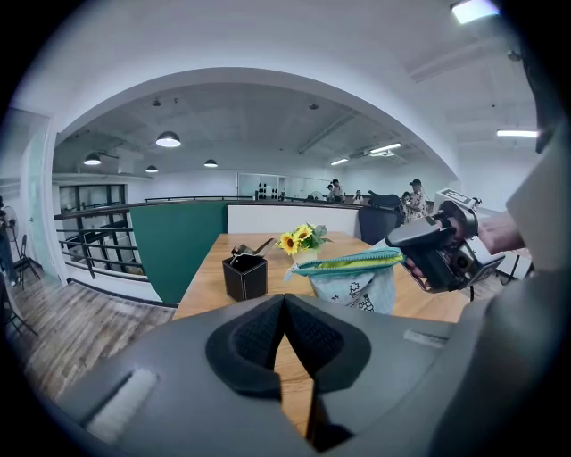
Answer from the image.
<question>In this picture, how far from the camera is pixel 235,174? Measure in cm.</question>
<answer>About 485.6 centimeters.</answer>
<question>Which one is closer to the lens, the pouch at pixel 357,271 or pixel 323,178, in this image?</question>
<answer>The pouch at pixel 357,271 is nearer.</answer>
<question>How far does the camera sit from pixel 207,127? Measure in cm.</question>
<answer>Close to 315.4 centimeters.</answer>
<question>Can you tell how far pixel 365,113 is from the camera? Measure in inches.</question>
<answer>It's 45.8 inches away.</answer>
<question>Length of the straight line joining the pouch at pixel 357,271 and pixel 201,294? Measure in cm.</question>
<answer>About 41.9 centimeters.</answer>
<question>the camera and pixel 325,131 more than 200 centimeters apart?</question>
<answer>yes</answer>
